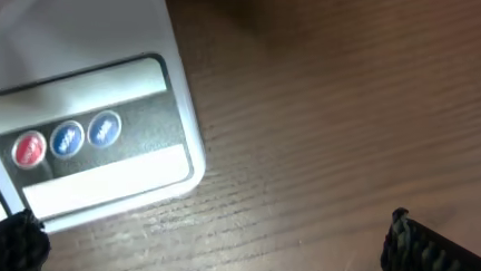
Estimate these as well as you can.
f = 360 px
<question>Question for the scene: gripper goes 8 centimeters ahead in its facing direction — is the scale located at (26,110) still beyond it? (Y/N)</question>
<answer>N</answer>
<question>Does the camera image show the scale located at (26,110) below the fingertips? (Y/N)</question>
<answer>N</answer>
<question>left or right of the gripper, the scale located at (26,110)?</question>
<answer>Left</answer>
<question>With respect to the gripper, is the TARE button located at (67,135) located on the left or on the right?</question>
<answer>Left</answer>
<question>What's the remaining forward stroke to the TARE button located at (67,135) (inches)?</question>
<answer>1.8 inches</answer>
